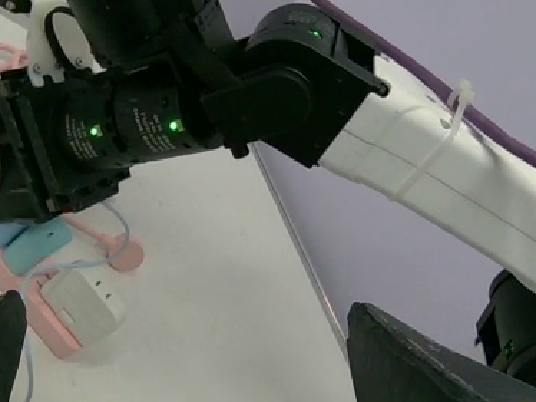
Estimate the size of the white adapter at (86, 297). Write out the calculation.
True span ≈ 6.1 cm
Endpoints: (65, 270), (112, 331)
Span in pixels = √((112 - 65)² + (331 - 270)²) = 77 px
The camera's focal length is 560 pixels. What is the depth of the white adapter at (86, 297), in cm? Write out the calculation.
Distance from the camera = focal length × true span / span in pixels = 560 × 6.1 / 77 = 44.4 cm
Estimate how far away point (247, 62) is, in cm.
28.3
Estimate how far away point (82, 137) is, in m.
0.350
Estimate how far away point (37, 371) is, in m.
0.470
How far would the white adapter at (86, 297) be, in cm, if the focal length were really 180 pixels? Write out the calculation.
Distance from the camera = focal length × true span / span in pixels = 180 × 6.1 / 77 = 14.3 cm
